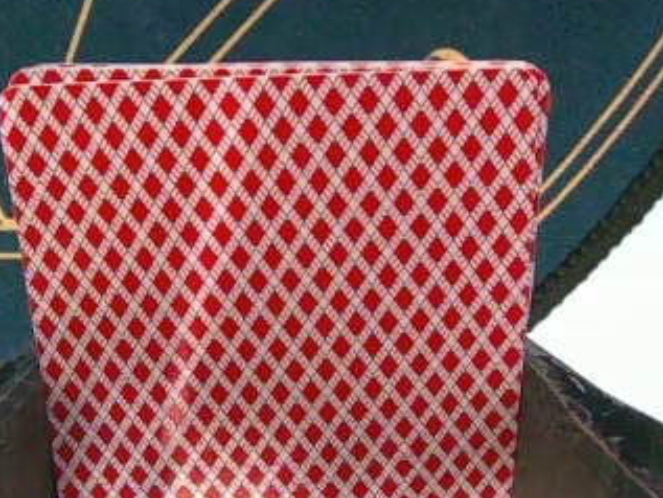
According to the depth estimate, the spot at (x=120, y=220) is 11 cm from the camera.
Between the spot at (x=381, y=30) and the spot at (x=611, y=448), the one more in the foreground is the spot at (x=611, y=448).
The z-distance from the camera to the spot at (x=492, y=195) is 11 cm.
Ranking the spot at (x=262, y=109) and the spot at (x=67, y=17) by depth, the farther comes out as the spot at (x=67, y=17).
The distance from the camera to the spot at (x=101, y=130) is 10 cm.
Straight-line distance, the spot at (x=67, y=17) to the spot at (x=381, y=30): 7 cm.
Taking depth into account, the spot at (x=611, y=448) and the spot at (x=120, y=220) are 6 cm apart.
